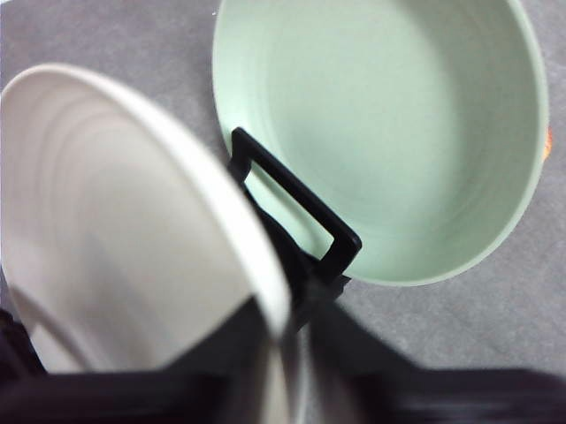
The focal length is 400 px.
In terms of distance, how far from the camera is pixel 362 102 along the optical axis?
22.3cm

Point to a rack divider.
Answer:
[300, 213]

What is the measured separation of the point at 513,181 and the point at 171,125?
140mm

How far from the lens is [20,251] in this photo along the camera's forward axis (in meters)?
0.212

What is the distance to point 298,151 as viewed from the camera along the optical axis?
26.6cm

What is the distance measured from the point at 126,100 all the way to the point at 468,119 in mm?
144

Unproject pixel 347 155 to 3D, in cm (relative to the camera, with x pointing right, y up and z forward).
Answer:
(3.5, 3.5, 24.5)

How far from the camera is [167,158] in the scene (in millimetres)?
153

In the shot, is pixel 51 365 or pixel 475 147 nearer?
pixel 475 147

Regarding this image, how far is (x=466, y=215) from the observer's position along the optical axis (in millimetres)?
197

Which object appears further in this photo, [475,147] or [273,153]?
[273,153]

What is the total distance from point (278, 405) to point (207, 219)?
6.9cm

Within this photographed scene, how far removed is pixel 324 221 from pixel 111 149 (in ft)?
0.389

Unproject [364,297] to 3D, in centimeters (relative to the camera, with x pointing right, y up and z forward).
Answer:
(5.4, -6.1, 28.7)

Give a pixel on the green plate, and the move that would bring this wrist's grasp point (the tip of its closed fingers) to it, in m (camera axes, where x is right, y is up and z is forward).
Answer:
(379, 132), offset (0.050, 0.071, 0.091)

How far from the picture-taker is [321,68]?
231mm

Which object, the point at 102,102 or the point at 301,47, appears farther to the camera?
the point at 301,47

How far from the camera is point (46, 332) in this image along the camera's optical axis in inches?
8.67

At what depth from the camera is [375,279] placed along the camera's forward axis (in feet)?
0.815
